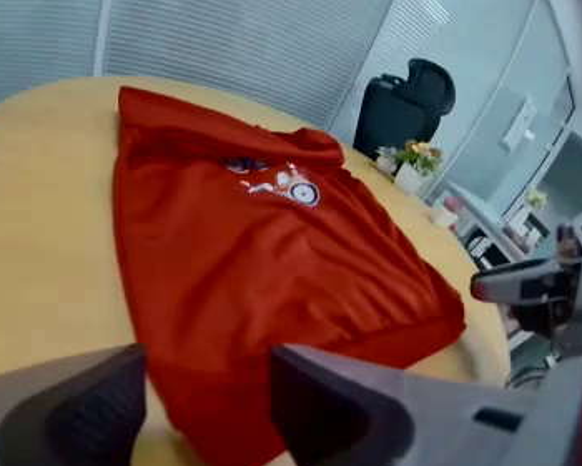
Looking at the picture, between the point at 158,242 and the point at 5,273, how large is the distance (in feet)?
0.359

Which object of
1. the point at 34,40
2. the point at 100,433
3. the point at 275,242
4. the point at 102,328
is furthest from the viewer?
the point at 34,40

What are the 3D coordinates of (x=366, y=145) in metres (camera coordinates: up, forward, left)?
(0.389, 1.139, -0.355)

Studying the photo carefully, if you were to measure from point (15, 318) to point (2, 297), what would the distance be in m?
0.018

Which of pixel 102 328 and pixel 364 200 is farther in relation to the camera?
pixel 364 200

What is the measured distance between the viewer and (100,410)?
0.051m

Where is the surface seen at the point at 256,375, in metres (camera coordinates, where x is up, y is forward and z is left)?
(-0.082, 0.135, 0.016)

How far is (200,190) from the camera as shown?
9.16 inches

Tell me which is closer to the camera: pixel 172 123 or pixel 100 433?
pixel 100 433

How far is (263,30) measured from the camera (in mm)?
829

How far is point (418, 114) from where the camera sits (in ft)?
2.673

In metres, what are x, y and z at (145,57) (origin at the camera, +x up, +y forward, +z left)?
(0.679, 0.712, 0.508)

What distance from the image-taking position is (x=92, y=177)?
183 millimetres

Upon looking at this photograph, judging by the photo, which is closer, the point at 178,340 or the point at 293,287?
the point at 178,340

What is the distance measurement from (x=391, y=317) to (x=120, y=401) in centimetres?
22.9

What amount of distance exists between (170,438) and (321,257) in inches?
7.75

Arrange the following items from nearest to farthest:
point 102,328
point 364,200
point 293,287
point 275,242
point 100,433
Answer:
point 100,433, point 102,328, point 293,287, point 275,242, point 364,200

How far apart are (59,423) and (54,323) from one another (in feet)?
0.316

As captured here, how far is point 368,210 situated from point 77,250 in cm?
36.3

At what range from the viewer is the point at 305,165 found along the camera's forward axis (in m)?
0.375

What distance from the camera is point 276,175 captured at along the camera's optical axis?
342mm

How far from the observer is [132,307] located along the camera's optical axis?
0.128 m

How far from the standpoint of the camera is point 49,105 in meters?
0.232
